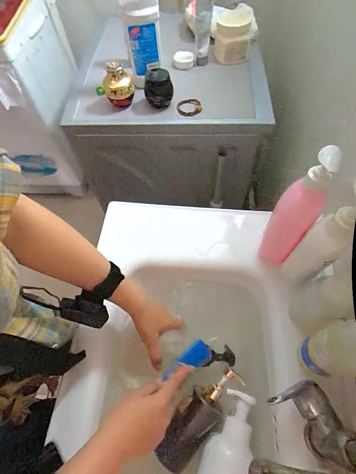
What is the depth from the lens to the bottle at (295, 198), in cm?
43.2
